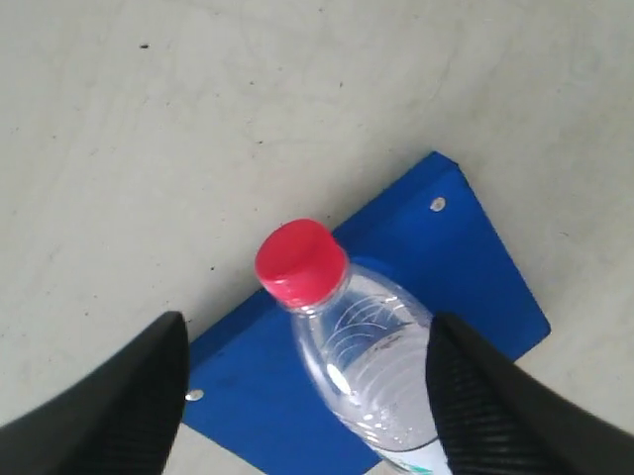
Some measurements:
Suppose a depth sensor's output is colored so far things are bright and near things are dark. Which of the blue binder or the red cap at pixel column 299, row 259 shows up darker?
The red cap.
Would the blue binder need a longer hook than the red cap at pixel column 299, row 259 to pull it in to the camera?
Yes.
Putting the red cap at pixel column 299, row 259 into the spot the blue binder currently occupies means moving it which way in the image, left or right?
Right.
A curtain drawn sideways across the camera's view hides the blue binder sooner than the red cap at pixel column 299, row 259. Was it drawn from the right or left?
Right.
